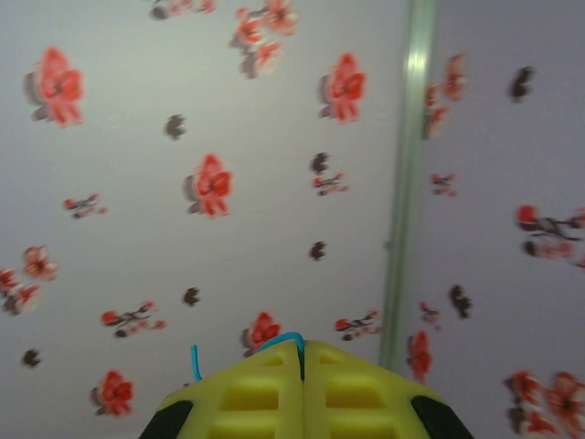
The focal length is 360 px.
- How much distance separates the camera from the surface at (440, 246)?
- 615 mm
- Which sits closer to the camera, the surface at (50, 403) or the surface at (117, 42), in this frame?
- the surface at (117, 42)
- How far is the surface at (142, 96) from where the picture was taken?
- 589 mm
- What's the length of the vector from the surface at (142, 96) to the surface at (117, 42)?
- 86 mm
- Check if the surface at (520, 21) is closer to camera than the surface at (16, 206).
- yes
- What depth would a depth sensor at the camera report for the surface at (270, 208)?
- 683 mm
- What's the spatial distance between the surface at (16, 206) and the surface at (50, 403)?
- 420 mm
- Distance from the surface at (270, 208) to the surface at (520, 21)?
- 465 mm
